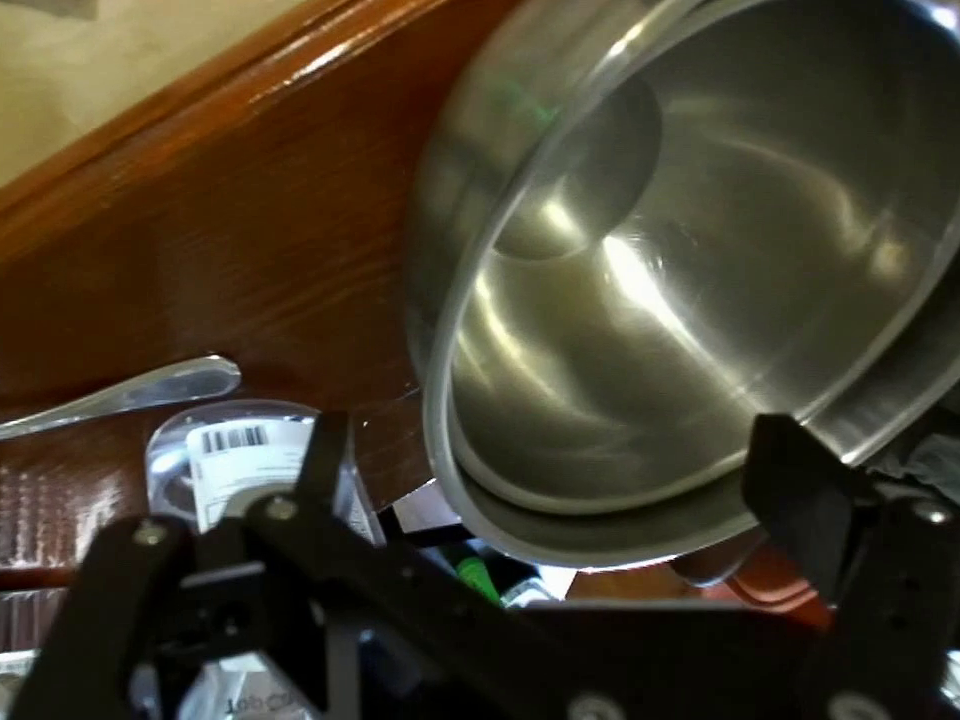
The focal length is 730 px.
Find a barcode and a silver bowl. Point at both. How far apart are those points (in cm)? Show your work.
Barcode: pixel (245, 436), depth ≈ 34.1 cm
Silver bowl: pixel (707, 163), depth ≈ 33.5 cm
Difference across the image ≈ 24.6 cm
Depth difference = 34.1 - 33.5 = 0.6 cm
Straight-line distance = √(difference across the image² + depth difference²) = √(24.6² + 0.6²) = 24.6 cm
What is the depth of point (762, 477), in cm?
15.3
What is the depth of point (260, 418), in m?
0.353
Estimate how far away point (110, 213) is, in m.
0.287
